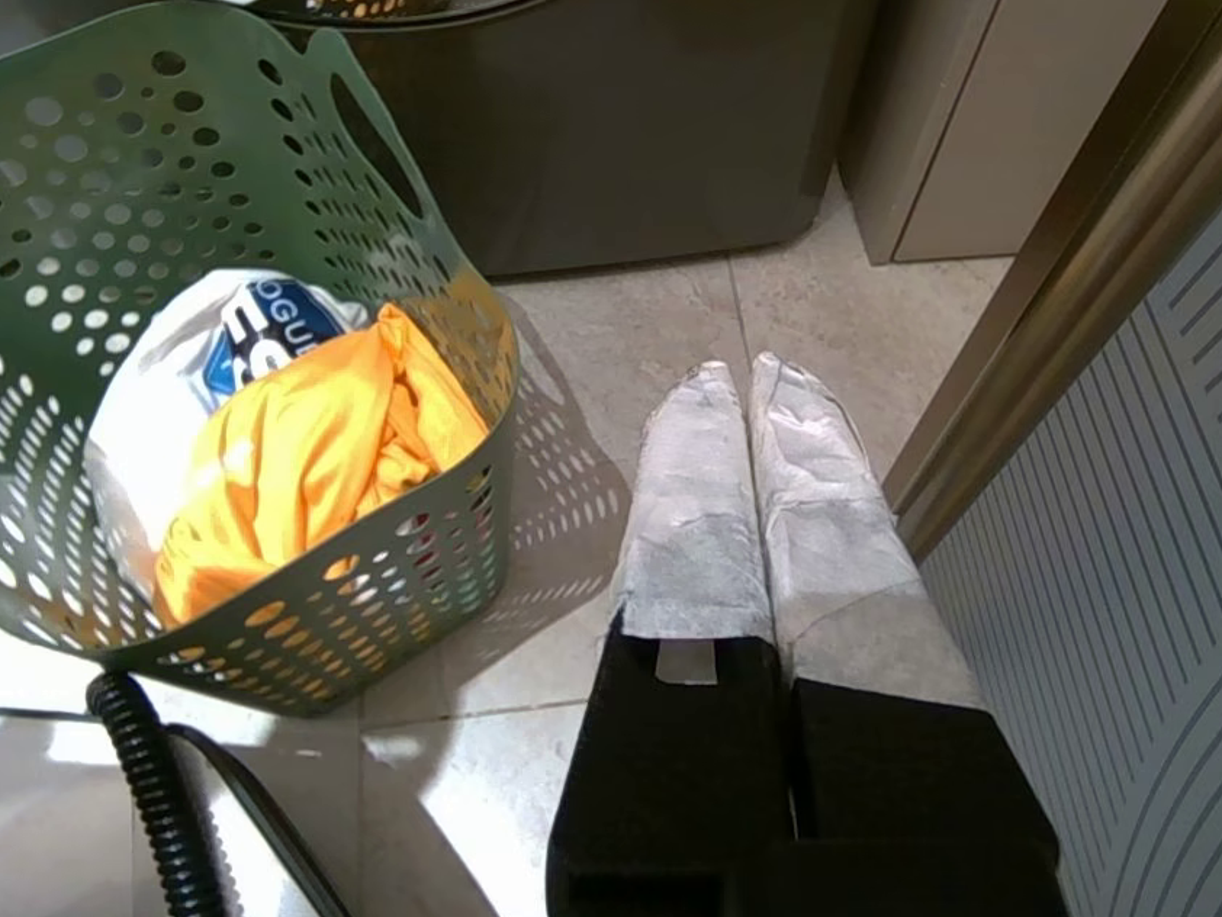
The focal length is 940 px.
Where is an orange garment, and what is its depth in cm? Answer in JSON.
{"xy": [354, 421], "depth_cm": 60.7}
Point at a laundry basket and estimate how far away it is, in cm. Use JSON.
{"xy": [156, 153], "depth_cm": 63.2}
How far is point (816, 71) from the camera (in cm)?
69.2
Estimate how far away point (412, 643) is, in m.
0.66
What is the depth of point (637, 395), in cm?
81.0
